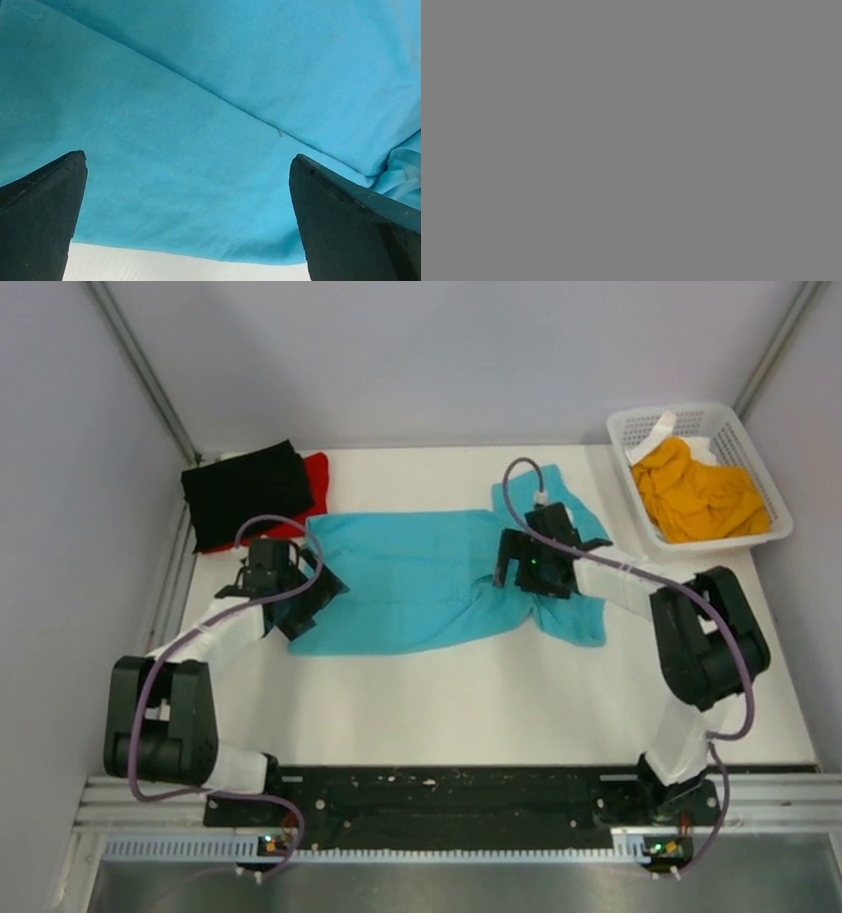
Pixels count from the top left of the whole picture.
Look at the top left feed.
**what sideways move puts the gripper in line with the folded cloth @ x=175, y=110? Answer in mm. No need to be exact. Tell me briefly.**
Looks like 5 millimetres left.

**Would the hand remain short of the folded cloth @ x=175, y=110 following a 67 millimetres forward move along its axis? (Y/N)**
N

